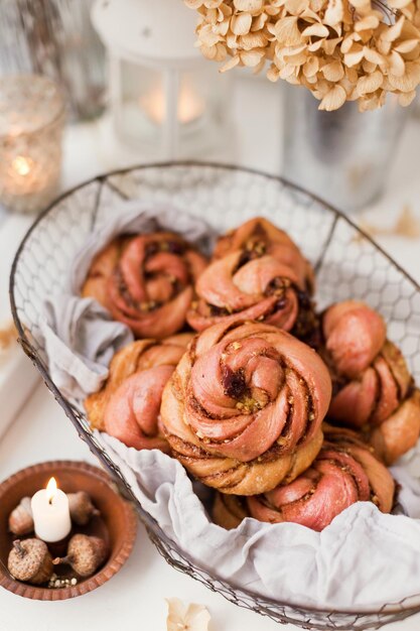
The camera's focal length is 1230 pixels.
Along whichever side is longest, how long is the white candle at <51, 513>?
1. 0.04 metres
2. 0.02 metres
1

would the white candle at <51, 513> be more than 0.04 metres across
1. No
2. Yes
1

What's the depth of the white candle at <51, 513> in this frame?
1. 0.74 metres
2. 1.16 metres
1

